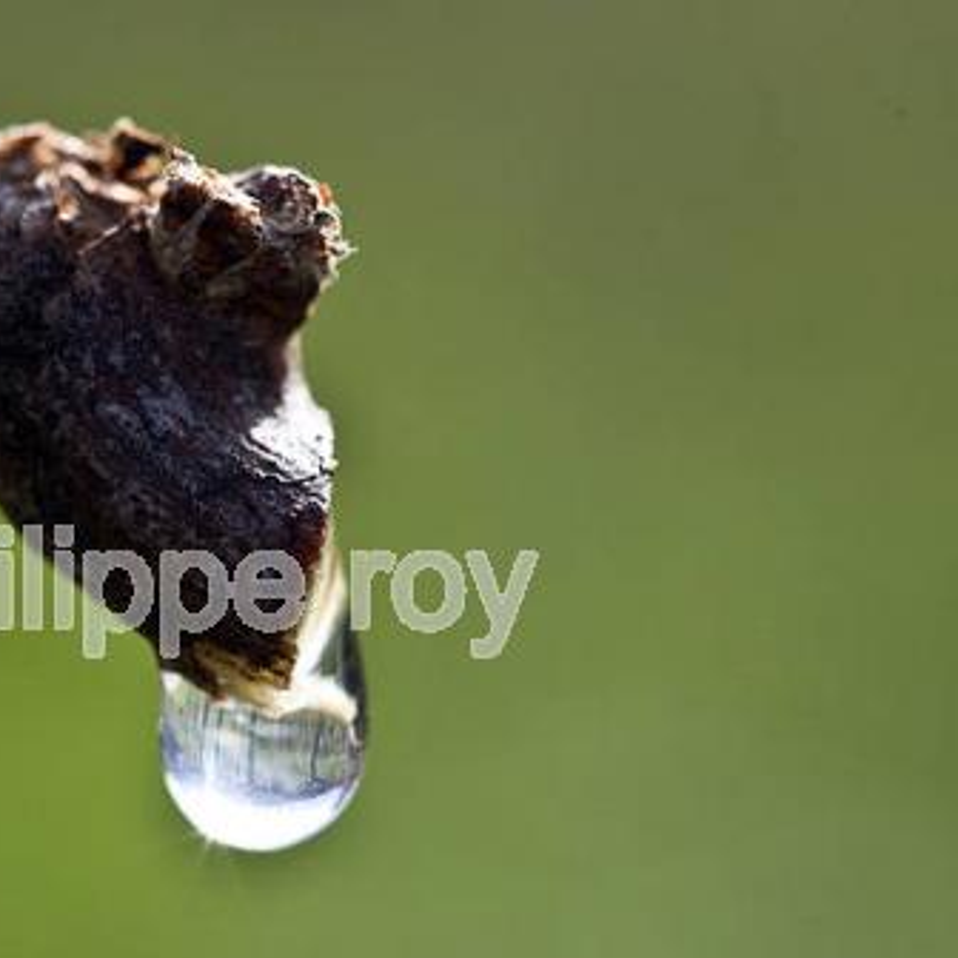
### Where along the depth axis is the water droplet near (269, 751), counting from the camera in cm? Digits only.
6.9

### What's the depth to the knot on branch near (189, 215) in cm? Digits only.
6.1

### Find the depth of the cut end of branch near (178, 369). Give it in cm. Digits only.
6.0

### What's the camera's distance to the surface at (7, 372) in cm? Digits only.
5.9

### depth from camera for the surface at (1, 369)
Give it in cm. Digits only.
5.9

### Please tell me the depth of the surface at (143, 497) as seen from the camera. Give it in cm. Digits only.
5.8

### What is the distance between the camera and the surface at (172, 611) in cm? Digits only.
5.9

